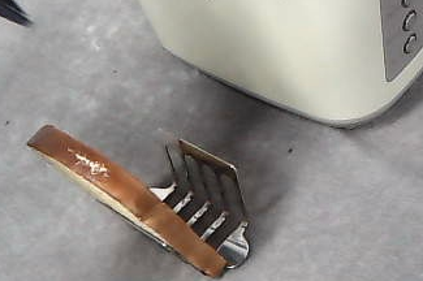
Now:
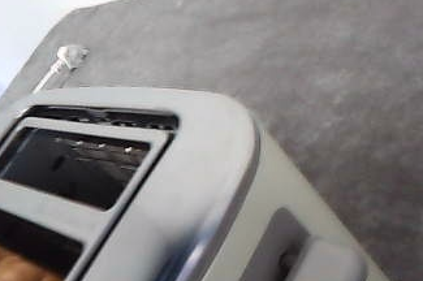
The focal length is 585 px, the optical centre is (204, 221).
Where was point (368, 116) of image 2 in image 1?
out of view
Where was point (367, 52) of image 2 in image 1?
out of view
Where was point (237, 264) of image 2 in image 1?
out of view
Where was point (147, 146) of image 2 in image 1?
out of view
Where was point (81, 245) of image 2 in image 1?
out of view
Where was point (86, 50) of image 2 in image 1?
out of view
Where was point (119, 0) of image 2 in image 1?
out of view
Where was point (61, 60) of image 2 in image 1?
out of view
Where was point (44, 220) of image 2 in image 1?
out of view
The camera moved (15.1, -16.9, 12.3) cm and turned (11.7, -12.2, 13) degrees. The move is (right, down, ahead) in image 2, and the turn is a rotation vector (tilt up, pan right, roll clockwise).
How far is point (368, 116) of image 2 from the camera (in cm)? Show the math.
Same point in image 1: out of view, so can't triangulate
Depth ≈ 44.7 cm
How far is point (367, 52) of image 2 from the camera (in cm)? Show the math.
Same point in image 1: out of view, so can't triangulate
Depth ≈ 48.9 cm
